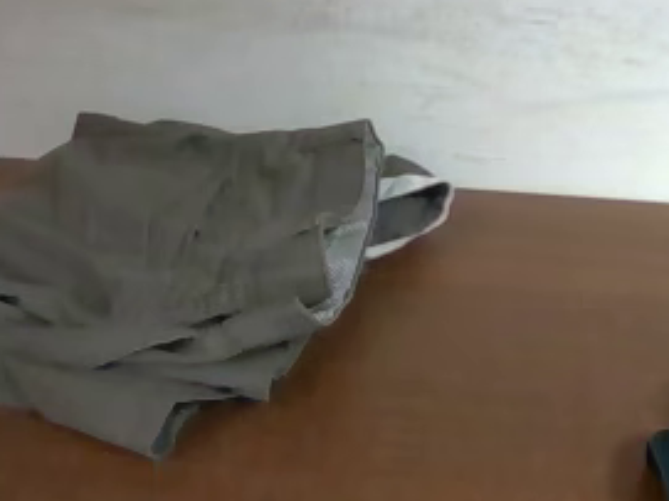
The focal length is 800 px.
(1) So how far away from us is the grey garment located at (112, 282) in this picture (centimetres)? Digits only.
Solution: 44.1
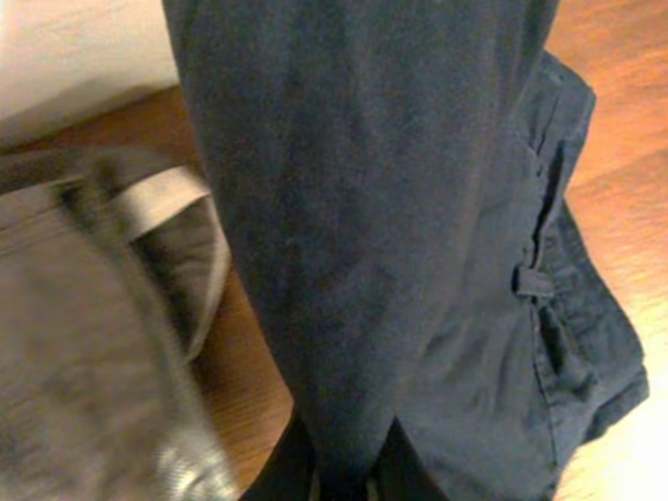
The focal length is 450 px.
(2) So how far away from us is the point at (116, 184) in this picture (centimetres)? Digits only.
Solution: 24.5
